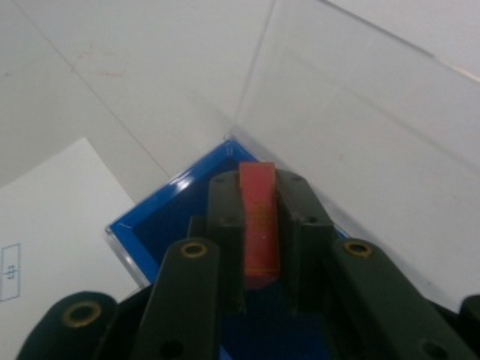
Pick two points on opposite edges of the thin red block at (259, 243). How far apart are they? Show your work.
Real size ≈ 3.9 cm
Edges: (256, 162), (262, 287)
Apparent size = √((262 - 256)² + (287 - 162)²) = 125 px
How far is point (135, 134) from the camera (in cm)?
21.5
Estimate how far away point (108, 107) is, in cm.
22.9
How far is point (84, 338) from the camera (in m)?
0.051
